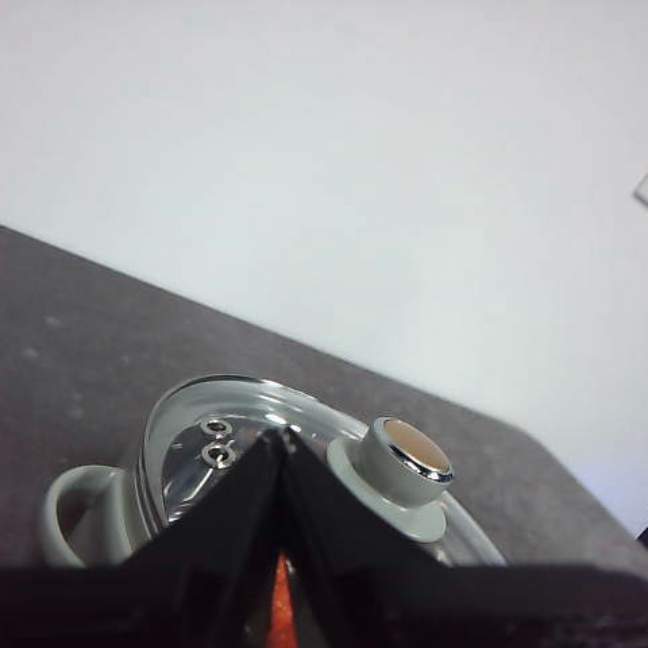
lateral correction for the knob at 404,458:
Right
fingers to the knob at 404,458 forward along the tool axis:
13.3 centimetres
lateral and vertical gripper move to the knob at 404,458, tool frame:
Right 5.9 centimetres, down 8.8 centimetres
